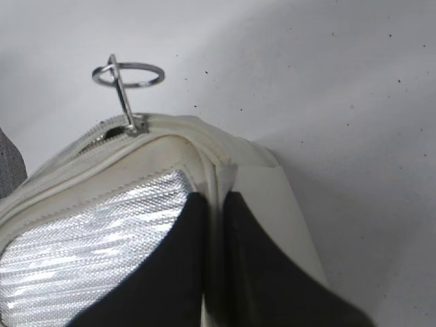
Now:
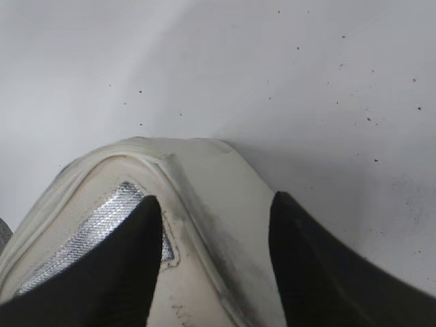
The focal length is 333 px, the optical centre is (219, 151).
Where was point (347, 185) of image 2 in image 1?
[406, 251]
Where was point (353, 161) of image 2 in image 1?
[423, 227]
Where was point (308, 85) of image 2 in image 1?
[401, 126]
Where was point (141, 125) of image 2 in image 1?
[195, 106]
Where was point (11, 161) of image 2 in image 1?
[47, 98]
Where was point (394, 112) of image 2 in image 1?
out of view
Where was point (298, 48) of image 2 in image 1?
[403, 81]
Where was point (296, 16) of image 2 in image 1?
[413, 45]
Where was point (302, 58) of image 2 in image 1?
[403, 95]
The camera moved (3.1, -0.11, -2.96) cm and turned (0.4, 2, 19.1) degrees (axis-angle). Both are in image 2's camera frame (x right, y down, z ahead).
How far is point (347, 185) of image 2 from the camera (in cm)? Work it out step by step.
In image 1: (406, 251)
Lens distortion: small
Without the rotation = (406, 251) rotated by (-0.4, -2, -19.1) degrees = (414, 188)
Parallax in x = 414 - 347 = 67 px
Pixels from centre = 414 - 219 = 195 px
Depth = (focal length * move right - pixels from centre * move ahead) / parallax = (333 * 3.1 - 195 * (-2.96)) / 67 = (1032.3 - (-577.2)) / 67 = 1609.5 / 67 = 24.0 cm
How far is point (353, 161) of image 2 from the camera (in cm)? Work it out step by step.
In image 1: (423, 227)
Lens distortion: small
Without the rotation = (423, 227) rotated by (-0.4, -2, -19.1) degrees = (421, 160)
Parallax in x = 421 - 353 = 68 px
Pixels from centre = 421 - 219 = 202 px
Depth = (focal length * move right - pixels from centre * move ahead) / parallax = (333 * 3.1 - 202 * (-2.96)) / 68 = (1032.3 - (-597.92)) / 68 = 1630.22 / 68 = 24.0 cm
